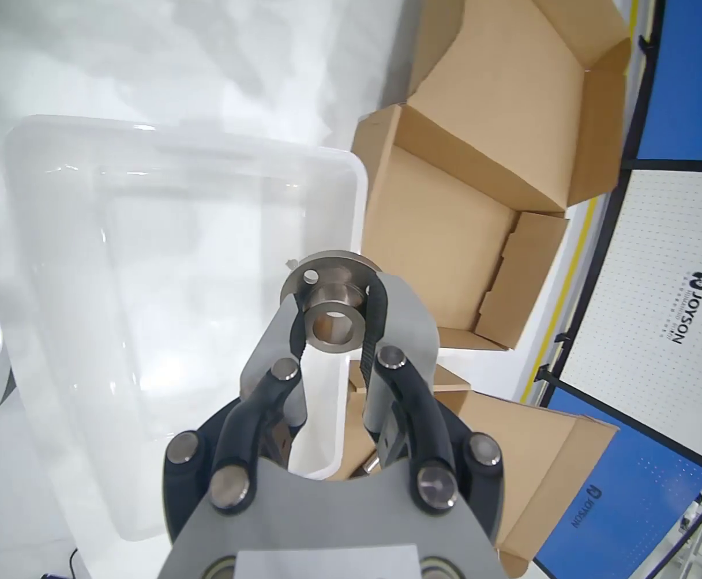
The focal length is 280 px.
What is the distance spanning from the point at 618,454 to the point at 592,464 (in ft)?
5.756

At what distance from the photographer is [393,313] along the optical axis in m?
0.097

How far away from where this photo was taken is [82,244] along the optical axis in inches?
8.14

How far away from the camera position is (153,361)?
0.260m

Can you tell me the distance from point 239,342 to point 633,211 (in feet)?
6.162

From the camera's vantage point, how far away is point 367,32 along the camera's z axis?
24.6 cm

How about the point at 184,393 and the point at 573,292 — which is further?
the point at 573,292

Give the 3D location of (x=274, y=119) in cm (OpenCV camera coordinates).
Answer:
(-6.9, -15.0, 23.8)

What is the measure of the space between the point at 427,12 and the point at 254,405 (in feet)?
1.063

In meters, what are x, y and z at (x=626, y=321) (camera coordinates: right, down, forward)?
(1.523, 0.184, 1.443)

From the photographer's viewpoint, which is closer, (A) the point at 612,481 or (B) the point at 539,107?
(B) the point at 539,107

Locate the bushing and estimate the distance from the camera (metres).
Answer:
(331, 319), 0.123 metres

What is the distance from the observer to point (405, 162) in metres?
0.310

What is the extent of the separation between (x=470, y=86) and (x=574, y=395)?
226.5cm

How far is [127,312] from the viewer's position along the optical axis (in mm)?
238

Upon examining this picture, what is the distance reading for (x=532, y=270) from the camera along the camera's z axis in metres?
0.409

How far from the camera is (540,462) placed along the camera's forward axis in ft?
1.436

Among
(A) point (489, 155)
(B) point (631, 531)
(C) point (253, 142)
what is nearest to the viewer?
(C) point (253, 142)
